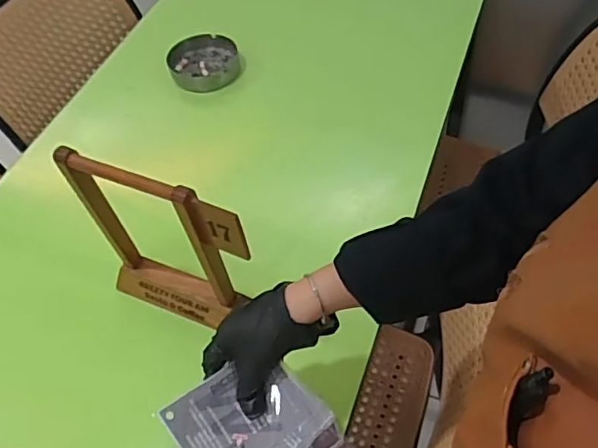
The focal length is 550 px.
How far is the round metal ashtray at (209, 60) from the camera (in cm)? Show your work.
Endpoints: (166, 63), (243, 64)
Real size ≈ 12.8 cm
Apparent size = √((243 - 166)² + (64 - 63)²) = 77 px
Depth = focal length × real size / apparent size = 550 × 12.8 / 77 = 91.4 cm
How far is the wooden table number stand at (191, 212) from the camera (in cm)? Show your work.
Endpoints: (56, 166), (247, 243)
Real size ≈ 21.5 cm
Apparent size = √((247 - 56)² + (243 - 166)²) = 206 px
Depth = focal length × real size / apparent size = 550 × 21.5 / 206 = 57.4 cm
